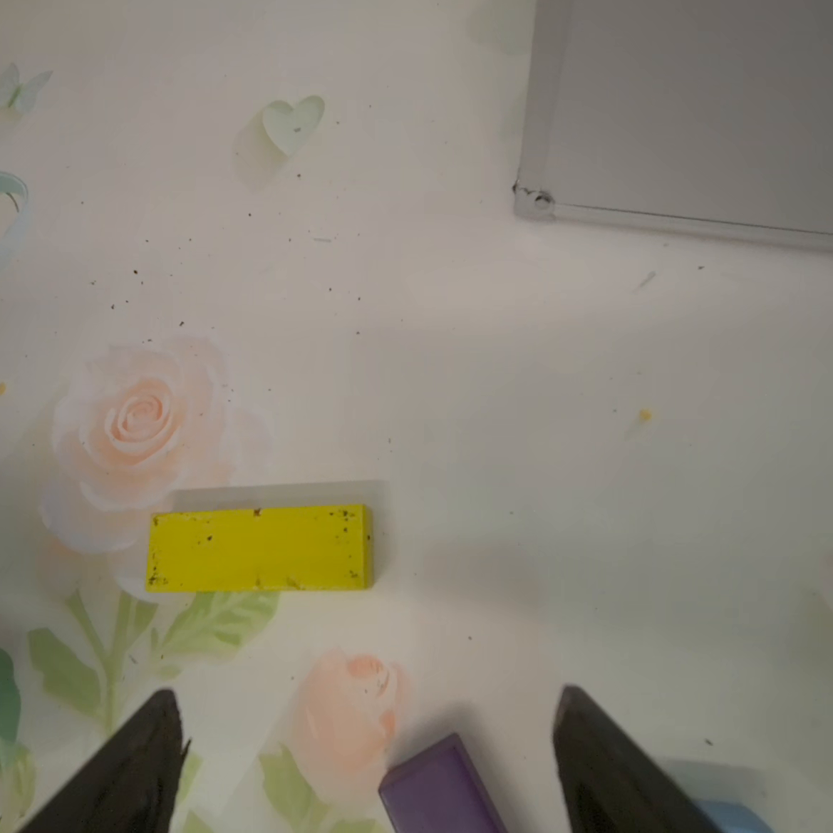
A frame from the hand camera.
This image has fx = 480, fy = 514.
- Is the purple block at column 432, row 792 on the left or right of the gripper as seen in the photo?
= right
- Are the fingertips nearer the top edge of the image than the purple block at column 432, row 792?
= yep
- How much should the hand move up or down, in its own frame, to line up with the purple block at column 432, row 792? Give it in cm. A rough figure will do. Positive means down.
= 7
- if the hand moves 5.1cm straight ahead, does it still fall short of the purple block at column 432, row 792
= nope
